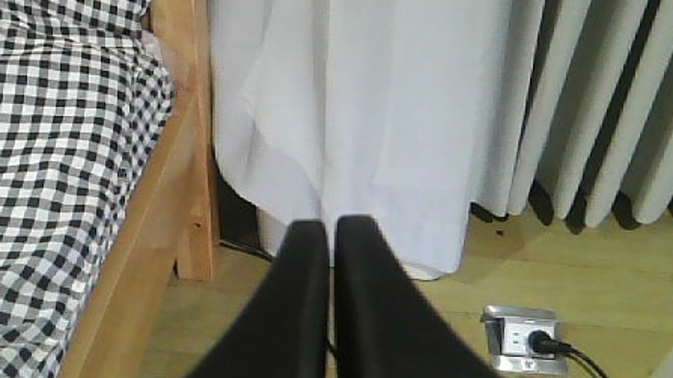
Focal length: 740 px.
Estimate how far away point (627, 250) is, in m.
1.39
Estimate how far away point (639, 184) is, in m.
1.38
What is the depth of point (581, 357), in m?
1.17
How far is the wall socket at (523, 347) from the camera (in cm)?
117.7
